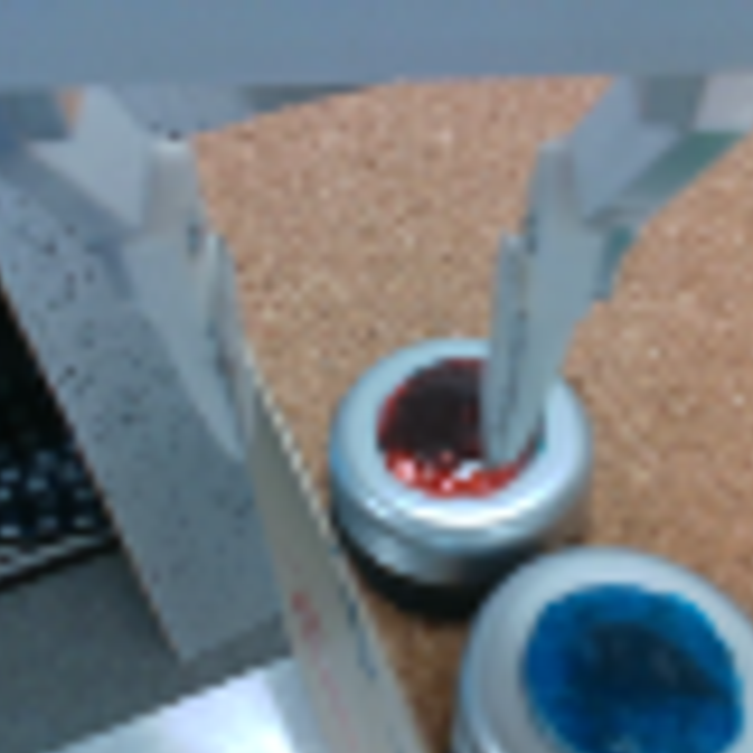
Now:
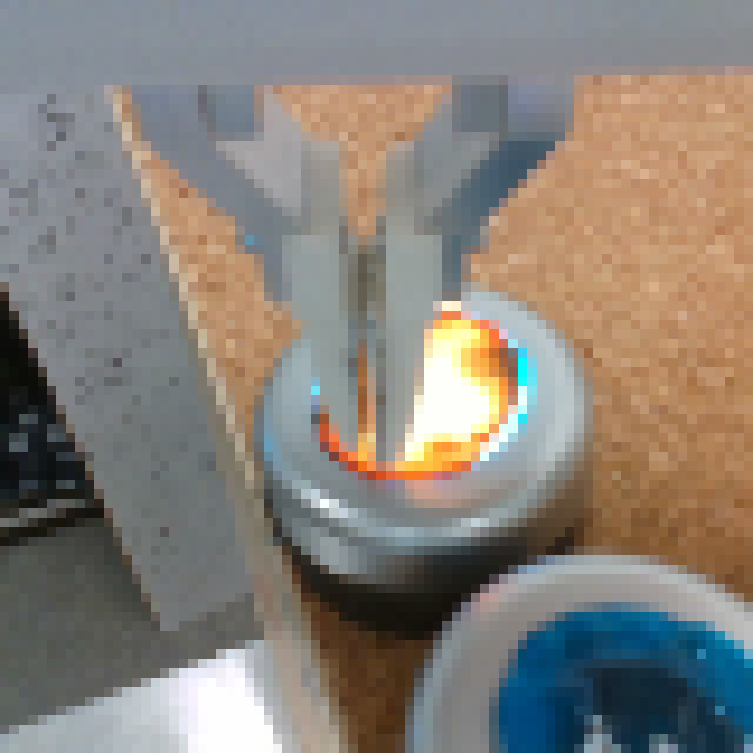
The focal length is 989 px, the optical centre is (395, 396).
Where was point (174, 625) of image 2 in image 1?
[192, 654]
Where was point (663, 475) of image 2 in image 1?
[644, 488]
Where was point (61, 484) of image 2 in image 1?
[78, 522]
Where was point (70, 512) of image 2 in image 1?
[87, 549]
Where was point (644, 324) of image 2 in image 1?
[625, 365]
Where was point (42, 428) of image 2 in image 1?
[58, 467]
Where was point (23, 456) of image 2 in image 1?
[41, 494]
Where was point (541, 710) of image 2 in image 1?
[557, 660]
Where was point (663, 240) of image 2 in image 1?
[639, 295]
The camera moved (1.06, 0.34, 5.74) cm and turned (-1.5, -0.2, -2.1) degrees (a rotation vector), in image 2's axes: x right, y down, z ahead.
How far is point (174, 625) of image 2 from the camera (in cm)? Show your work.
Match in image 1: (192, 654)
Lens distortion: small
Without the rotation = (192, 654) rotated by (1.5, 0.2, 2.1) degrees = (188, 619)
Parallax in x = 188 − 174 = 14 px
Pixels from centre = 188 − 395 = -207 px
Depth = (focal length × move right − pixels from centre × move ahead) ÷ parallax = (989 × 1.06 − (-207) × 5.74) ÷ 14 = (1048.34 − (-1188.18)) ÷ 14 = 2236.52 ÷ 14 = 159.8 cm
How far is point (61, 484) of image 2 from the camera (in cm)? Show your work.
Match in image 1: (78, 522)
Lens distortion: small
Without the rotation = (78, 522) rotated by (1.5, 0.2, 2.1) degrees = (79, 484)
Parallax in x = 79 − 61 = 18 px
Pixels from centre = 79 − 395 = -316 px
Depth = (focal length × move right − pixels from centre × move ahead) ÷ parallax = (989 × 1.06 − (-316) × 5.74) ÷ 18 = (1048.34 − (-1813.84)) ÷ 18 = 2862.18 ÷ 18 = 159.0 cm
